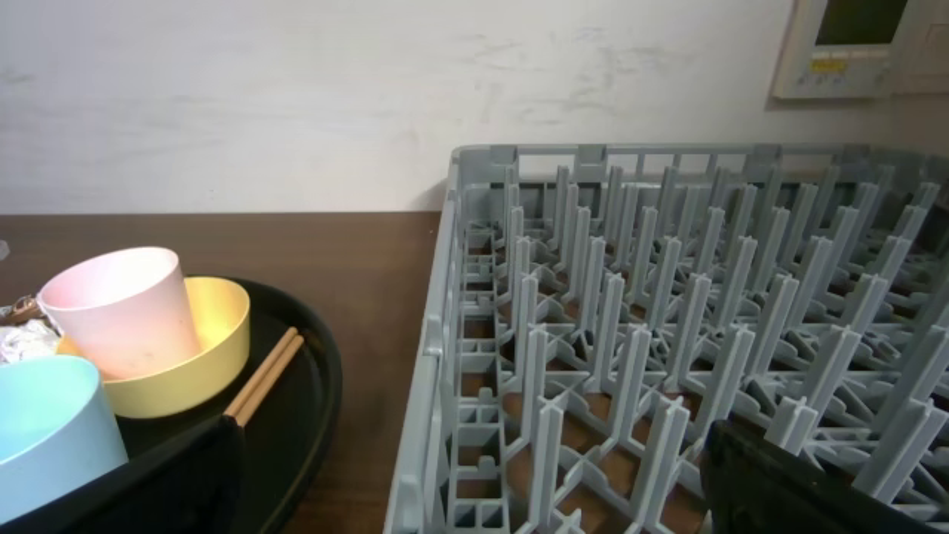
Prompt: Which side edge of the image is the light blue cup at pixel (61, 439) not close to, right or left?
Response: right

Prompt: A horizontal line sweeps up the photo from the bottom edge. Which of the pink cup at pixel (123, 282) or the light blue cup at pixel (61, 439) does it touch first?
Response: the light blue cup

Prompt: If pixels are streamed from the bottom row upward, does the light blue cup at pixel (61, 439) arrive before the pink cup at pixel (123, 282)?
Response: yes

Prompt: Leaving out the nearer of the pink cup at pixel (123, 282) and the light blue cup at pixel (61, 439) to the camera, is the pink cup at pixel (123, 282) the one left?
Response: yes

Prompt: To bring the camera into contact with one of the light blue cup at pixel (61, 439) or the pink cup at pixel (123, 282), which needs more travel?
Response: the pink cup

